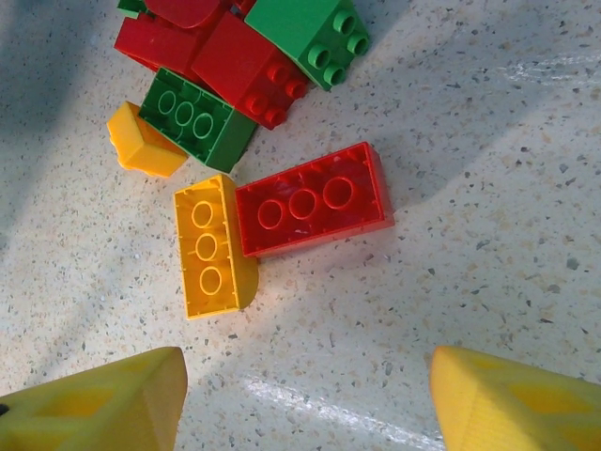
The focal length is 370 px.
### Moving the flat red lego seen at (313, 199) only sideways to close the gap with the yellow lego seen at (211, 247), does it go left or right?
left

### As the camera sees it, on which side, right or left, is the flat red lego seen at (313, 199) free to be touched without a sideways swipe also catching the yellow lego seen at (211, 247)?
right

